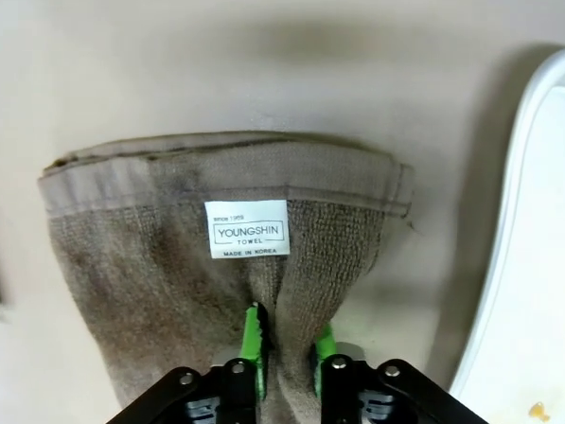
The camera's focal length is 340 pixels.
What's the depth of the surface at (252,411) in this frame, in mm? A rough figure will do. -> roughly 79 millimeters
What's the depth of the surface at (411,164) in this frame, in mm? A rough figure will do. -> roughly 131 millimeters
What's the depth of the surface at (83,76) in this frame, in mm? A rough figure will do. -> roughly 128 millimeters
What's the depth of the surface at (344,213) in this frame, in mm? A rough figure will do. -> roughly 124 millimeters
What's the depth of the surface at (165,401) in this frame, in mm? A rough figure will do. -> roughly 79 millimeters
